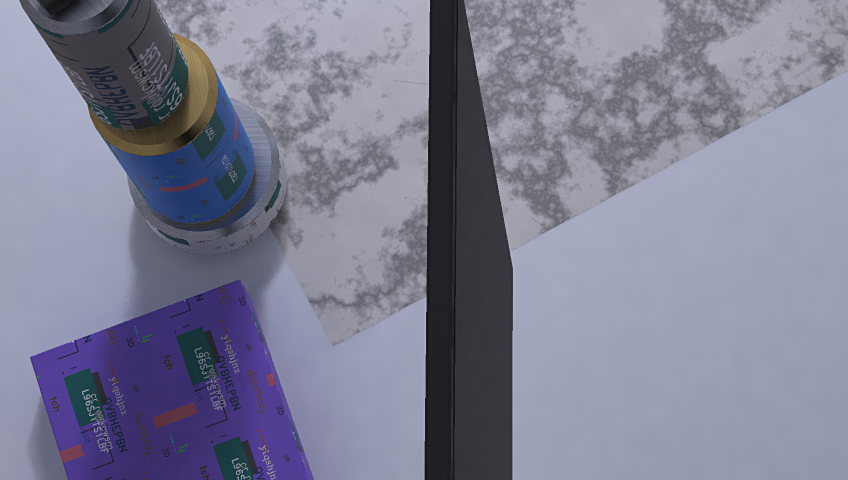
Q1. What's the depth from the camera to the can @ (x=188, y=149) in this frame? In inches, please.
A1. 43.6

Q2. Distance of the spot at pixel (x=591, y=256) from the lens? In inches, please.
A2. 48.3

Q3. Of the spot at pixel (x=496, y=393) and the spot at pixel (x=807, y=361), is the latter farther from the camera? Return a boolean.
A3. True

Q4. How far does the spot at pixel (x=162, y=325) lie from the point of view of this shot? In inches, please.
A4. 47.2

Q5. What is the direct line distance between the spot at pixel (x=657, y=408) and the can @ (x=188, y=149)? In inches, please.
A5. 11.5

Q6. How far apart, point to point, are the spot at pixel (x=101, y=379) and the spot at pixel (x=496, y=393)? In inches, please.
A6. 13.4

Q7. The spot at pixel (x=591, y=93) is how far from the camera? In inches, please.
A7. 49.3

